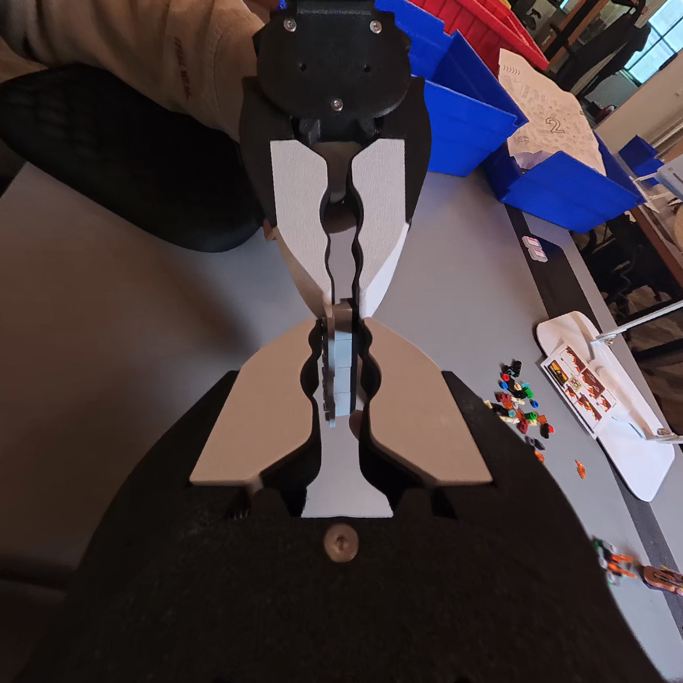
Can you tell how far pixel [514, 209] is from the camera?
51.7 cm
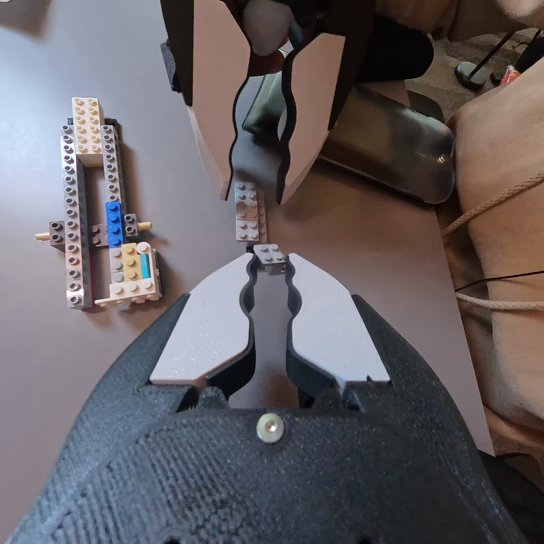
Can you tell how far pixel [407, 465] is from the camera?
4.5 cm
